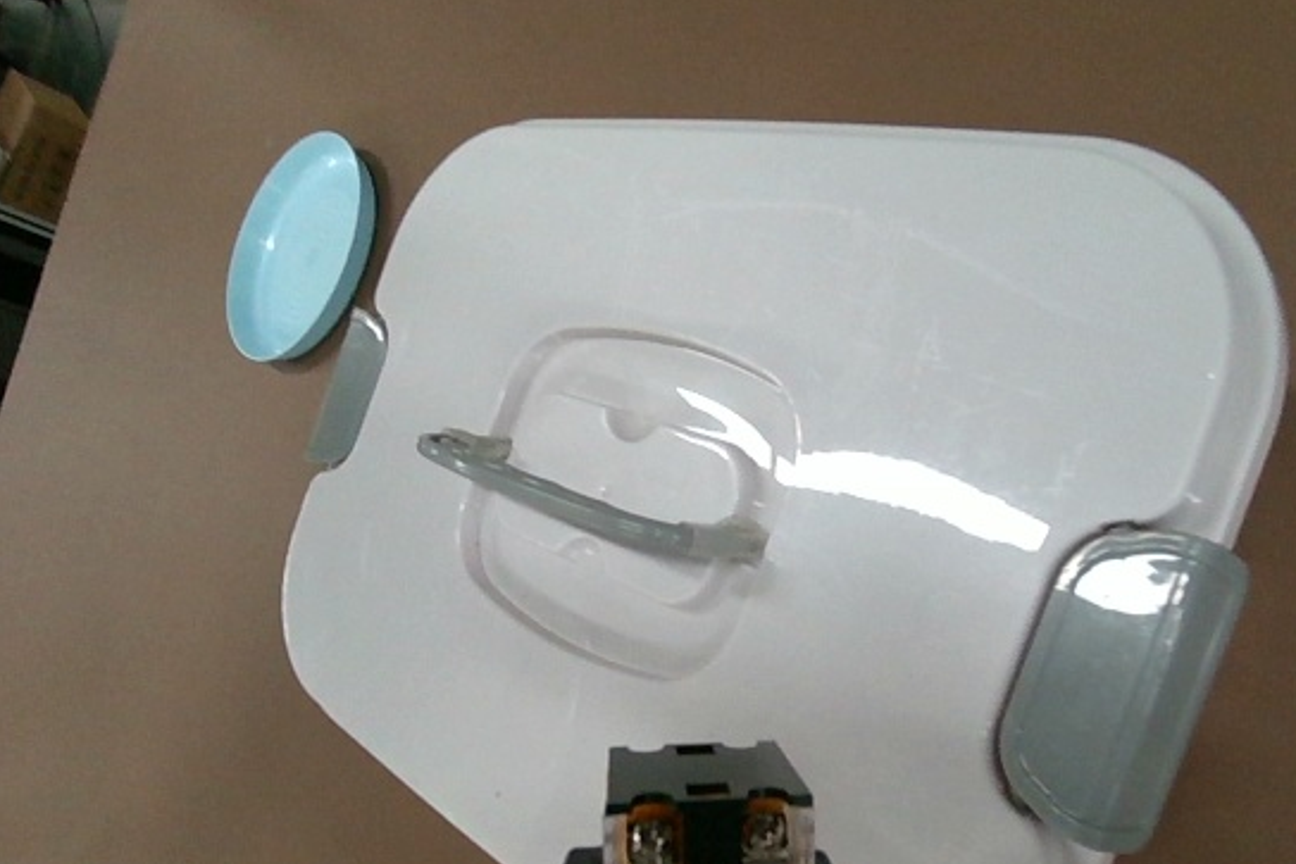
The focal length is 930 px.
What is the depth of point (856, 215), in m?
0.246
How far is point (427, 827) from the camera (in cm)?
53.3
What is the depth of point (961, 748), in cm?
20.2
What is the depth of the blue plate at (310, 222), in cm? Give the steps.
Actual size ~ 18.0 cm
Edge pixels: (264, 360), (339, 137)
Size in pixels = sqrt((339 - 264)**2 + (360 - 137)**2) = 235 px
Depth = focal length * actual size / size in pixels = 930 * 18.0 / 235 = 71.2 cm
